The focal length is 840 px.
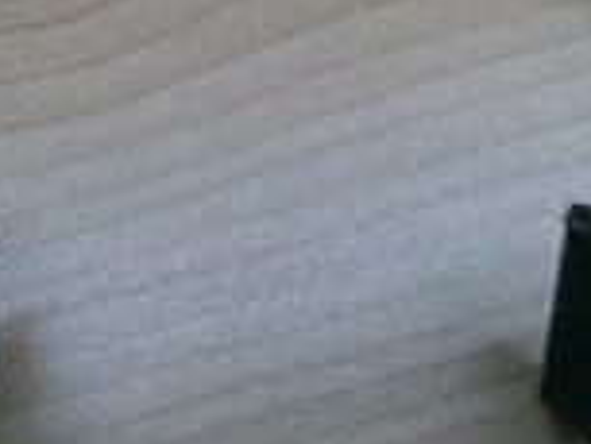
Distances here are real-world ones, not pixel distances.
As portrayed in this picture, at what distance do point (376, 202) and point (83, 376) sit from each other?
46 mm

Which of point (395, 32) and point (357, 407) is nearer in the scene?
point (357, 407)

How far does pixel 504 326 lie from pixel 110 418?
0.168 feet

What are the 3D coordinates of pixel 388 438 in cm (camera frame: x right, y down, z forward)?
(1.1, 2.6, 10.3)

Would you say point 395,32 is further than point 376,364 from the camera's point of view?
Yes

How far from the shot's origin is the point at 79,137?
0.387 feet

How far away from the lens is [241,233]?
11.4 cm

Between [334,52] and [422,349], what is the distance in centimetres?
4.8

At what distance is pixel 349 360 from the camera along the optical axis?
4.21 inches

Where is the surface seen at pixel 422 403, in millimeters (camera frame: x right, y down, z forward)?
(15, 22, 105)

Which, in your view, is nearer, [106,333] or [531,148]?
[106,333]

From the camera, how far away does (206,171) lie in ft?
0.386

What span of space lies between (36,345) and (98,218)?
20 mm

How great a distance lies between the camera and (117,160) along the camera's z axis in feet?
0.383

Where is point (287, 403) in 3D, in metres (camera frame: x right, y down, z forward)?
(-0.001, 0.022, 0.103)

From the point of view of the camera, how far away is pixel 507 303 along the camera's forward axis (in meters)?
0.114

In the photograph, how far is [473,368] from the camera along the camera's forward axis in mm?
108

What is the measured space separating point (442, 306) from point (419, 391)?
0.040 feet

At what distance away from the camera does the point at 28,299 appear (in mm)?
106

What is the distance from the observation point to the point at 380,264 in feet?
0.376
